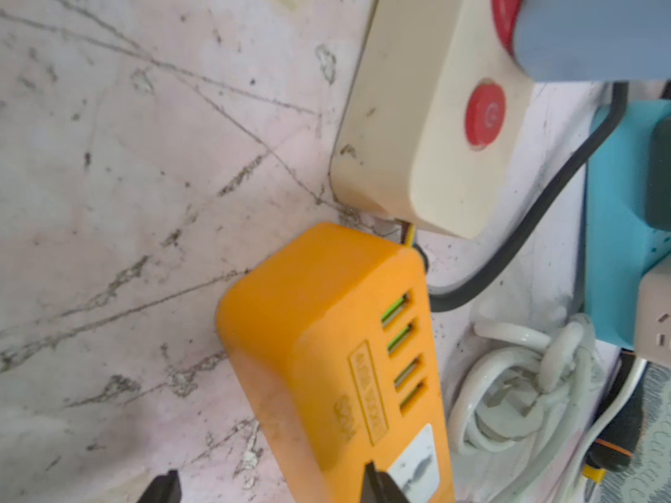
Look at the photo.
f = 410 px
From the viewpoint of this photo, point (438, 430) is 0.14m away.
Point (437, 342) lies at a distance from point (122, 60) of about 0.17m.
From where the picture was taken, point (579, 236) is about 0.30m away.
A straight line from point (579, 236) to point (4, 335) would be 0.32m long.
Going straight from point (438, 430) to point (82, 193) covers 0.13m.
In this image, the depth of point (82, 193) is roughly 0.08m.
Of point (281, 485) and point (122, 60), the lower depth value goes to point (122, 60).
